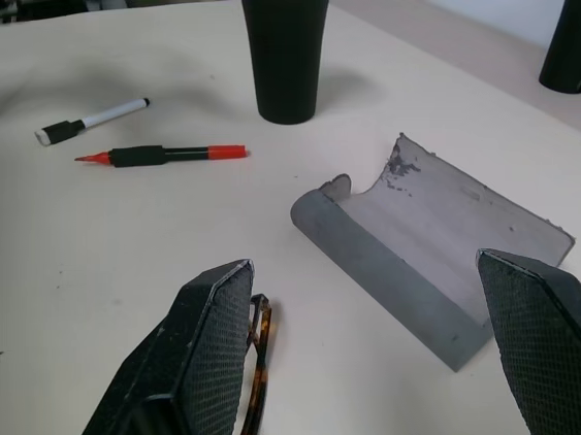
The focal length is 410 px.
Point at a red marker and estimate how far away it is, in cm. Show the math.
Position in the image: (142, 155)
Endpoints: (78, 160), (244, 148)
Apparent size = sqrt((244 - 78)**2 + (160 - 148)**2) = 166 px
Physical size ~ 13.9 cm
Distance from the camera = focal length * physical size / apparent size = 410 * 13.9 / 166 = 34.3 cm
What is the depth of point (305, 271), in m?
0.27
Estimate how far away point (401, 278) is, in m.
0.24
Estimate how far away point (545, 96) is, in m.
0.49
